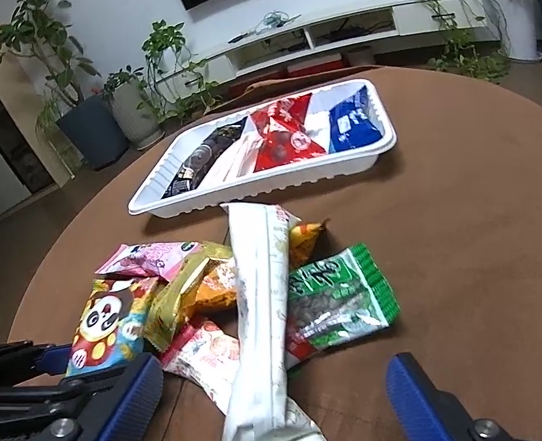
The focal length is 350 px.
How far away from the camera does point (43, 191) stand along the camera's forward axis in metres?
2.815

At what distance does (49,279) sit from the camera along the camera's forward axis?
393mm

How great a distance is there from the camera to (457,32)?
1.467m

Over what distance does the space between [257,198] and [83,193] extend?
235.2cm

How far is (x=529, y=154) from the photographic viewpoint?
23.6 cm

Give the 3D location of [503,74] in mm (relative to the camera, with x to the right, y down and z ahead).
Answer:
(1191, -801, 1410)

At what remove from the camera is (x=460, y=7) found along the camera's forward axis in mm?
1408

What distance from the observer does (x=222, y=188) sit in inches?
12.78

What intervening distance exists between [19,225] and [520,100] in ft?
11.016

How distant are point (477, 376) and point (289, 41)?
7.297ft

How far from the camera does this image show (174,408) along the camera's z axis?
0.180 metres

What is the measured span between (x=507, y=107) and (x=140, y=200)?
1.360 ft

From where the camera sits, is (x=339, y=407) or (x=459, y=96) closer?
(x=339, y=407)

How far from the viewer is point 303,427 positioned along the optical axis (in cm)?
13.2

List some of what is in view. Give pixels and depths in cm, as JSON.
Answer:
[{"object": "green packet", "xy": [340, 303], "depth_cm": 18.2}]

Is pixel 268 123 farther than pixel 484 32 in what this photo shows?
No

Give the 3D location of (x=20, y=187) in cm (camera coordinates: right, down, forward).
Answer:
(-248.3, -41.0, 283.3)

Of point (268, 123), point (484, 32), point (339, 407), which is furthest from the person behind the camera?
point (484, 32)
